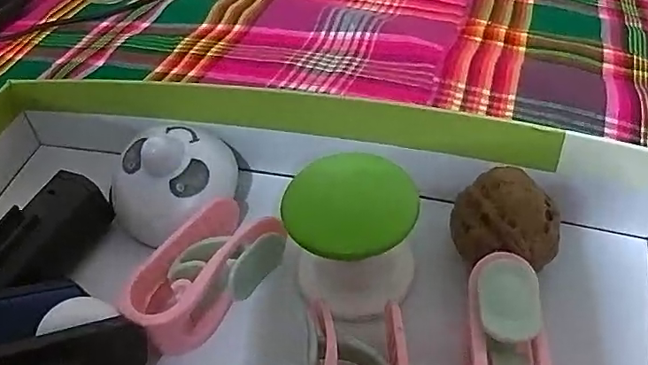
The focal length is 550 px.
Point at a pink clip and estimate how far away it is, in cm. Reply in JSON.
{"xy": [180, 312], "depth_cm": 13.3}
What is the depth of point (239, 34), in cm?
24.4
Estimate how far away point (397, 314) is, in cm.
12.7
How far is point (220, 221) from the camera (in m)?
0.154
